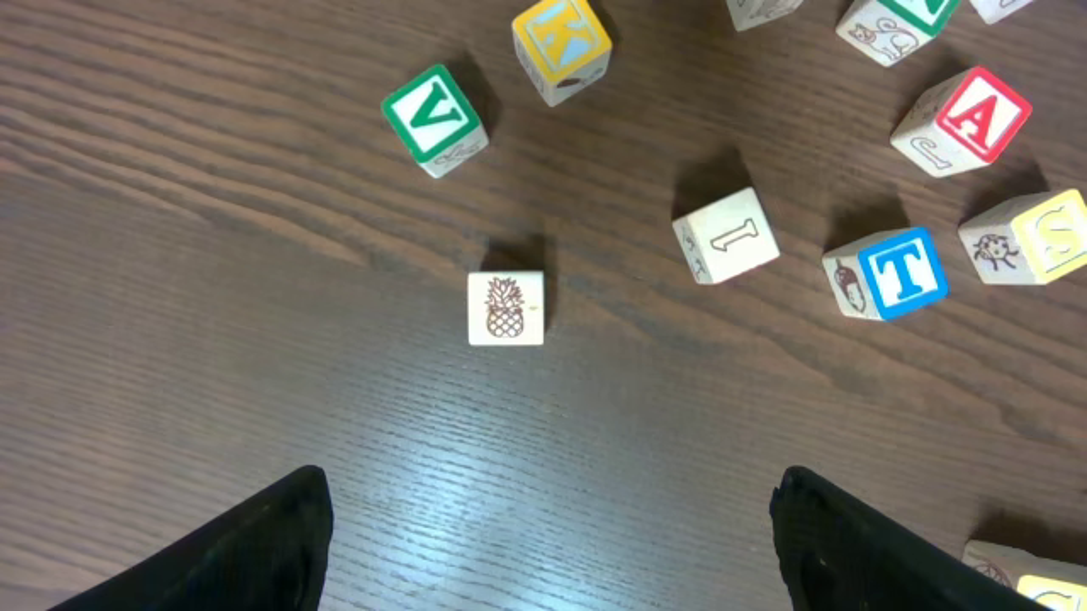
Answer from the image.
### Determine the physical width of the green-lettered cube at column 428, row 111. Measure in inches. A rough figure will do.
1 in

